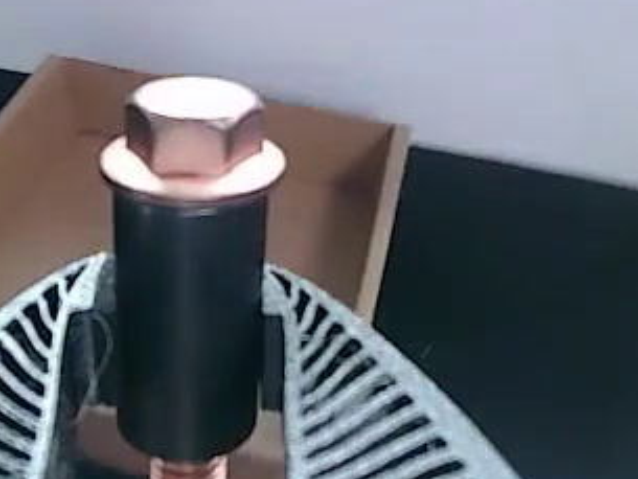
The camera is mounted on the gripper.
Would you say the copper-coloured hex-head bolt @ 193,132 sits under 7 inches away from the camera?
yes

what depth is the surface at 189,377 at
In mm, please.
Roughly 121 millimeters from the viewpoint.

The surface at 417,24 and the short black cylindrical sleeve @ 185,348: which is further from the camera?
Probably the surface at 417,24.

